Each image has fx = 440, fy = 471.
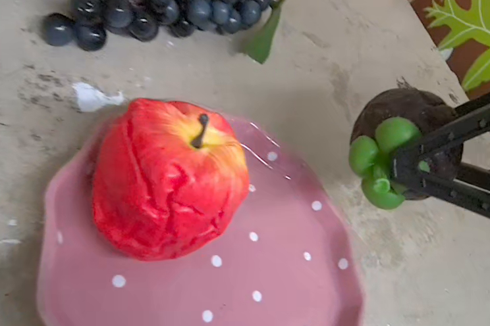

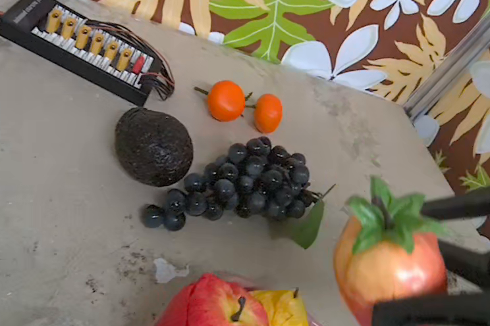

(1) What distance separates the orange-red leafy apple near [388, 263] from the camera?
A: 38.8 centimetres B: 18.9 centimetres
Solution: B
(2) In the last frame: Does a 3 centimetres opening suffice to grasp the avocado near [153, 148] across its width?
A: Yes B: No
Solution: B
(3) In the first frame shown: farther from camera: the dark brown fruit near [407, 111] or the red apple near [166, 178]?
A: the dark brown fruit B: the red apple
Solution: A
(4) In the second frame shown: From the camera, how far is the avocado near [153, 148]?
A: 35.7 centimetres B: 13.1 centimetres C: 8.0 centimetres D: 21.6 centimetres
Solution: A
